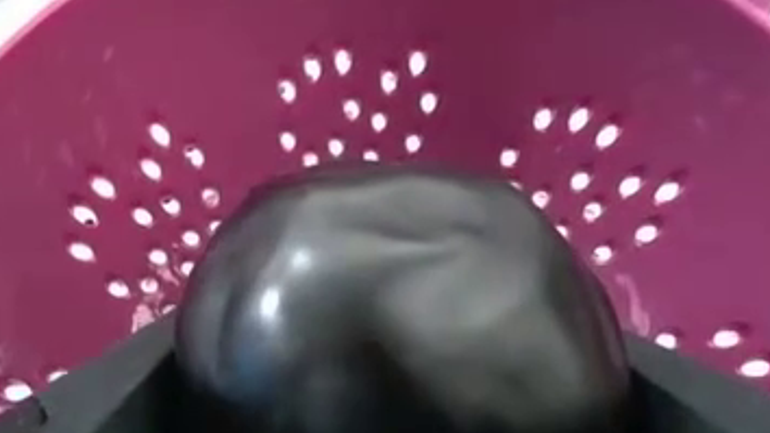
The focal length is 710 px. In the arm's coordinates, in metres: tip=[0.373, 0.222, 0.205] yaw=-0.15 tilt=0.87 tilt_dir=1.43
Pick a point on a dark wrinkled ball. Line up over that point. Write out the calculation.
Dark wrinkled ball: pixel (405, 375)
Where the gripper would land: (382, 338)
Offset right in the image ≈ -0.001 m
Offset up in the image ≈ -0.016 m
Image right, in the arm's axes = (cos(yaw), sin(yaw)) = (cos(-0.15), sin(-0.15)) = (0.989, -0.149)
Image up, in the arm's axes = (-sin(yaw), cos(yaw)) = (0.149, 0.989)
Move = offset right · image right + offset up · image up = -0.001 · (0.989, -0.149) + (-0.016) · (0.149, 0.989) = (-0.003, -0.016) m
Target = tip + move = (0.373, 0.222) + (-0.003, -0.016) = (0.370, 0.206) m
Distance to move = √((-0.003)² + (-0.016)²) = 0.016 m
Lined up to begin with (within 0.02 m)? 0.016 < 0.02, so yes
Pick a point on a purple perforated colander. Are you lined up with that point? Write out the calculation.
Purple perforated colander: pixel (390, 27)
Where the gripper would land: (382, 338)
Offset right in the image ≈ 0.005 m
Offset up in the image ≈ 0.067 m
Image right, in the arm's axes = (cos(yaw), sin(yaw)) = (cos(-0.15), sin(-0.15)) = (0.989, -0.149)
Image up, in the arm's axes = (-sin(yaw), cos(yaw)) = (0.149, 0.989)
Move = offset right · image right + offset up · image up = 0.005 · (0.989, -0.149) + 0.067 · (0.149, 0.989) = (0.015, 0.066) m
Target = tip + move = (0.373, 0.222) + (0.015, 0.066) = (0.388, 0.288) m
Distance to move = √(0.015² + 0.066²) = 0.068 m
Lined up (within 0.02 m)? 0.068 ≥ 0.02, so no
